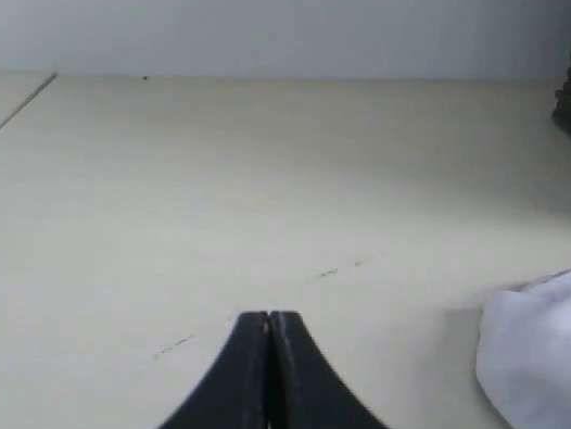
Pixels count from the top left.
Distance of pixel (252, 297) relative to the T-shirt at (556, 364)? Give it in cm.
Approximately 18.3 centimetres.

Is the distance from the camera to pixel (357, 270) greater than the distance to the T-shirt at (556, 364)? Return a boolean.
true

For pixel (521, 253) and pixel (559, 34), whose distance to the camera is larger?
The more distant is pixel (559, 34).

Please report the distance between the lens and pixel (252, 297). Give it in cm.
Roughly 35.8 centimetres.

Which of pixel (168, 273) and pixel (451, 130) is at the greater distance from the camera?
I think pixel (451, 130).

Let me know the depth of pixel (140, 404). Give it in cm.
The camera is 29.4 centimetres from pixel (140, 404).

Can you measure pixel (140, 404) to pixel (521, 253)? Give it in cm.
Somewhere around 27.9 centimetres.

